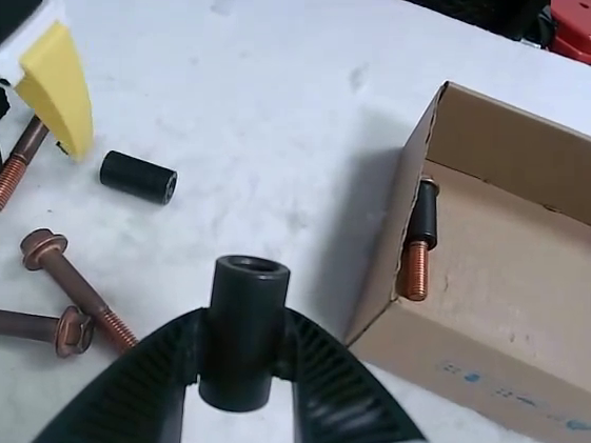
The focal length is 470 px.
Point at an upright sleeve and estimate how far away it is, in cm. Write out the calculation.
Location: (249, 288)
Edge pixels: (199, 328), (289, 340)
Apparent size = √((289 - 199)² + (340 - 328)²) = 91 px
Real size ≈ 2.3 cm
Distance from the camera = focal length × real size / apparent size = 470 × 2.3 / 91 = 11.9 cm
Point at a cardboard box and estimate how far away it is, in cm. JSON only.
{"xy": [475, 367], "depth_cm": 18.3}
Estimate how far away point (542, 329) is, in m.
0.234
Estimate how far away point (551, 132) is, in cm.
24.6
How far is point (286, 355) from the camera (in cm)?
11.9
